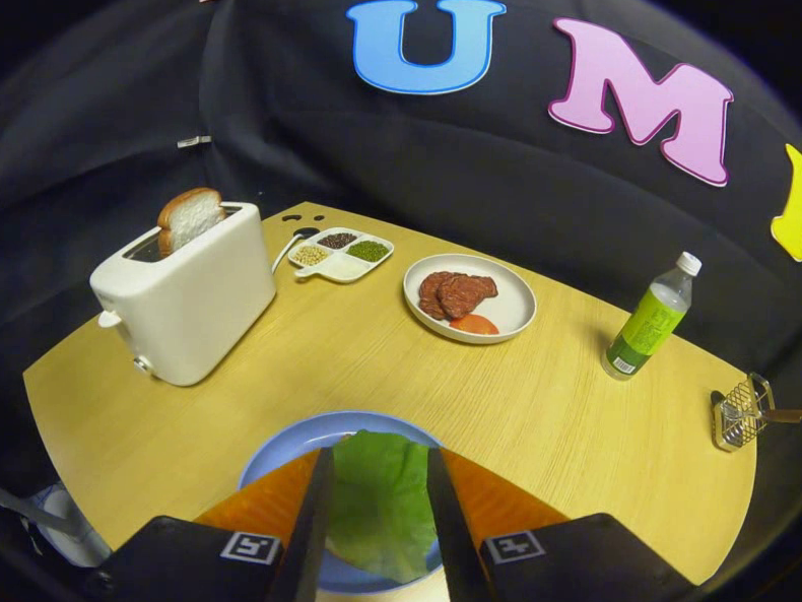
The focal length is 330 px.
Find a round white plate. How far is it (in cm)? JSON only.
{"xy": [511, 310], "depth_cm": 47.8}
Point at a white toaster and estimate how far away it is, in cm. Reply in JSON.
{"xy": [186, 299], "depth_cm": 29.7}
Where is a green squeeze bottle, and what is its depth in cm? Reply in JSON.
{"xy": [664, 305], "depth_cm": 28.8}
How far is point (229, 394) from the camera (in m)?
0.348
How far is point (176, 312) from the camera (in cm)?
28.8
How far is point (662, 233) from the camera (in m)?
0.417
